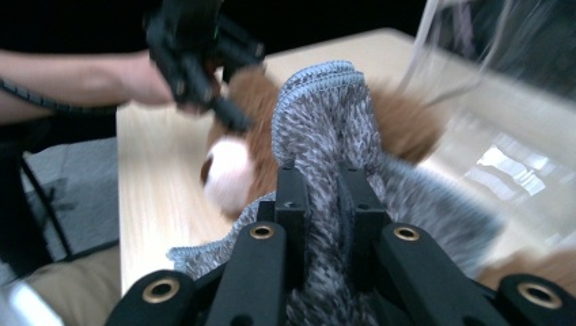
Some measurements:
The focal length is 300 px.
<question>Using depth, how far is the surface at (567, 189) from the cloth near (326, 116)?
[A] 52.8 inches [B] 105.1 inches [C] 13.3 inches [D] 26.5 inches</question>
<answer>C</answer>
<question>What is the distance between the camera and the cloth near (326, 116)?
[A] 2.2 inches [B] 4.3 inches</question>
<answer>B</answer>
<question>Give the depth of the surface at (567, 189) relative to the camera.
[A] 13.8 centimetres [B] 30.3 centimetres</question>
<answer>B</answer>
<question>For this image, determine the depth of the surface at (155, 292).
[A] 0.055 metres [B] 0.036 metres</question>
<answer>A</answer>
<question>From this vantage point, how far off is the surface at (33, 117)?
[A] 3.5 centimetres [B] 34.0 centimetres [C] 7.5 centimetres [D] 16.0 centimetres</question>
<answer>B</answer>
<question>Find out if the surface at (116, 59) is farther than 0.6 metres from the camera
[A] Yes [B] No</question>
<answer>B</answer>
